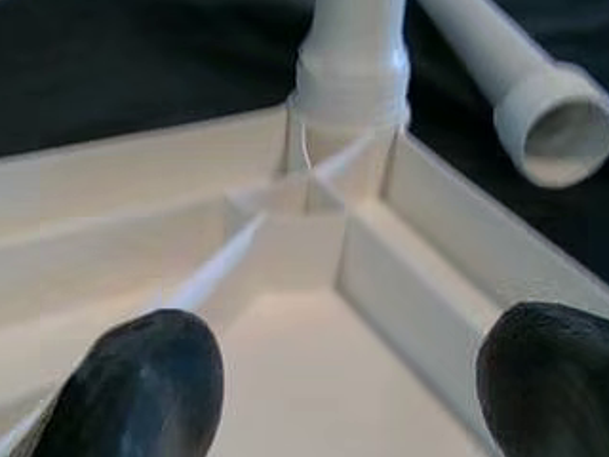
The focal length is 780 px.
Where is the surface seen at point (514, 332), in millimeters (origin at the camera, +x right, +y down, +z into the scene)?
(26, 13, 94)

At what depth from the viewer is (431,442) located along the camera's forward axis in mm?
208

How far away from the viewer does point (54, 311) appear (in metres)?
0.24

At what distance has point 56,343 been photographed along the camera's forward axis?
0.744ft

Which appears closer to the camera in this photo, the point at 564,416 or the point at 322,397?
the point at 564,416

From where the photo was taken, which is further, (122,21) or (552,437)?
(122,21)

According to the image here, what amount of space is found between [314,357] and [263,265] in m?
0.04

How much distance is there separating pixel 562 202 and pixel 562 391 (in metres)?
0.27

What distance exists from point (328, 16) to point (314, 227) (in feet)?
0.29

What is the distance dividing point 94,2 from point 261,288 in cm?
29.9

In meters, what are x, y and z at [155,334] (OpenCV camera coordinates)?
(-0.017, 0.012, 0.086)

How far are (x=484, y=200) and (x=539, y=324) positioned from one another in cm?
20.1

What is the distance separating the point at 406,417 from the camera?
216 millimetres

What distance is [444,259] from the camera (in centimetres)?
28.9

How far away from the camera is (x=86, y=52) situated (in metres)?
0.44

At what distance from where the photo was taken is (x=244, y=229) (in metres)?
0.27

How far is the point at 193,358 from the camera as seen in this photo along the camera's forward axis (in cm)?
8.8

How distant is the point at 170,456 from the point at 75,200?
216 mm

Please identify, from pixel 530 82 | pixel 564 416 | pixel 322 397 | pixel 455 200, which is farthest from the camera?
pixel 530 82

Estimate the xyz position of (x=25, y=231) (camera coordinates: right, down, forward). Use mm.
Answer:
(-97, 1, 267)

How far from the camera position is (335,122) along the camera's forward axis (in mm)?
316

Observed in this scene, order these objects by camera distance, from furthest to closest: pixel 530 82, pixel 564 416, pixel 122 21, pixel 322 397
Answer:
1. pixel 122 21
2. pixel 530 82
3. pixel 322 397
4. pixel 564 416

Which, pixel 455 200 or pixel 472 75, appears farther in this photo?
pixel 472 75
